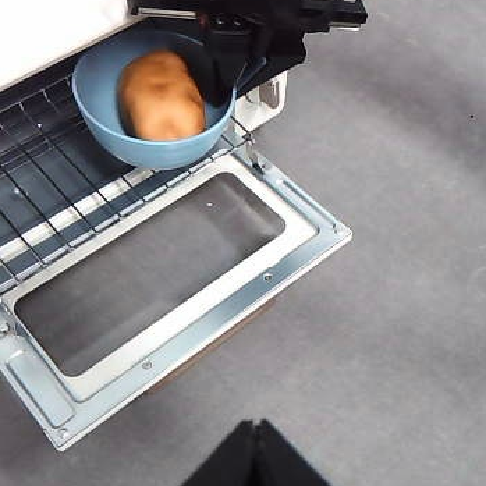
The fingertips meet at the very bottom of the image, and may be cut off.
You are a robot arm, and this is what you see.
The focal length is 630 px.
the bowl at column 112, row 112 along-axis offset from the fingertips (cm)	41
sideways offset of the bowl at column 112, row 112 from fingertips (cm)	left: 11
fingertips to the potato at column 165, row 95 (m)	0.40
